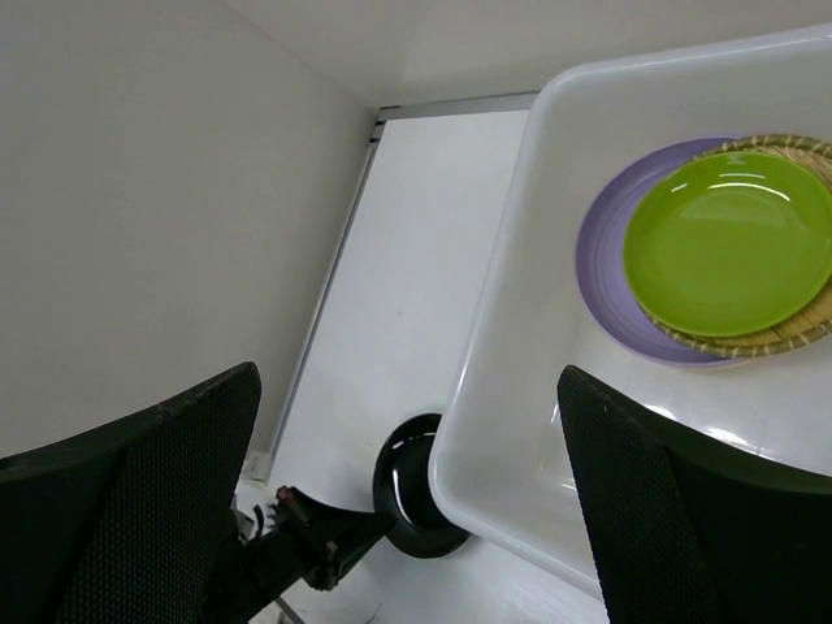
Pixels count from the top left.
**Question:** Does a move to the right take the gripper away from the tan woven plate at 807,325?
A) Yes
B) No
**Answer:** B

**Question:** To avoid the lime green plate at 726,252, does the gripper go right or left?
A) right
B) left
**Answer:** B

